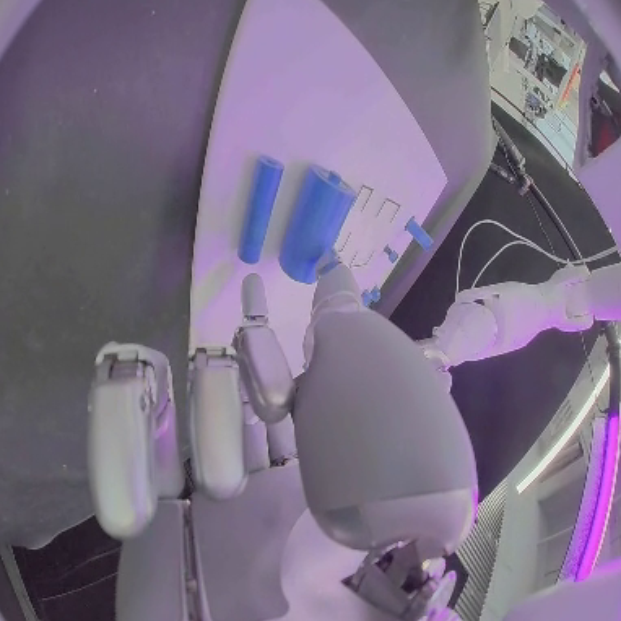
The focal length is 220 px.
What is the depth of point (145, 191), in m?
0.074
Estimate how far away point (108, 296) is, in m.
0.089
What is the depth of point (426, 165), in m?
0.212
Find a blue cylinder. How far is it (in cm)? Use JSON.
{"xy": [324, 204], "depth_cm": 11.5}
